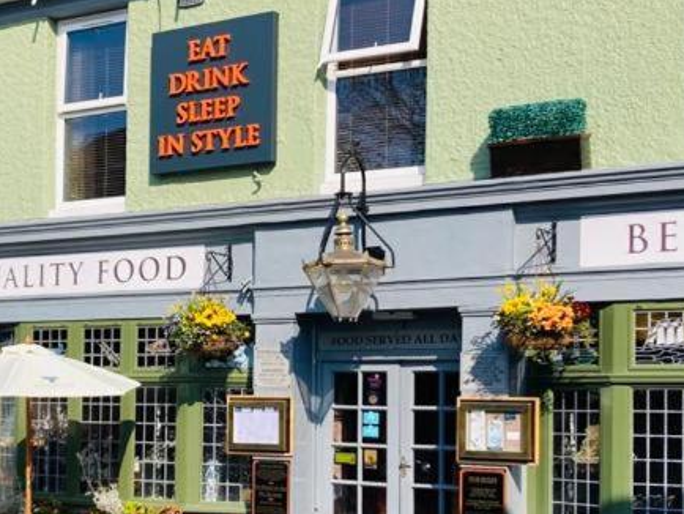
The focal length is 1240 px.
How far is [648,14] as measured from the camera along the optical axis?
35.5 ft

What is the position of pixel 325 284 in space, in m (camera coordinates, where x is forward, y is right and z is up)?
(10.48, -0.14, -0.23)

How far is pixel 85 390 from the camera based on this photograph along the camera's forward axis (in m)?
11.1

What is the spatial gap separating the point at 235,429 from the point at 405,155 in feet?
9.79

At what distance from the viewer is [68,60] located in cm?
1360

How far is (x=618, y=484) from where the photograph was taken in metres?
10.3

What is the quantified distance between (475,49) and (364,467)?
12.8 feet

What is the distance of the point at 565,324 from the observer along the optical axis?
10197 mm

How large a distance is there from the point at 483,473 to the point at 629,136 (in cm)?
301

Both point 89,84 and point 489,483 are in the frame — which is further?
point 89,84

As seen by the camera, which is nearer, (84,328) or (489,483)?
(489,483)

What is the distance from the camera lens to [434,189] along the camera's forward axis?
11170mm

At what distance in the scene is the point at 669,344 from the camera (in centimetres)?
1031

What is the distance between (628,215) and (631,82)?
3.66 feet

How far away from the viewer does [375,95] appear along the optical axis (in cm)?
1202

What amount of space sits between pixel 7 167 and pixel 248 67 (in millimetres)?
3100

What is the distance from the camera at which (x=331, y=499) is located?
464 inches

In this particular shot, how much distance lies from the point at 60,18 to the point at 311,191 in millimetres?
3822

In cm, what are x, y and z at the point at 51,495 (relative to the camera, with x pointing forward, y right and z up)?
(1268, -304, -250)

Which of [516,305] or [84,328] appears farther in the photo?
[84,328]

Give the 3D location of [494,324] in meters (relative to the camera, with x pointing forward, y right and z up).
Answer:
(10.79, 1.27, -0.58)
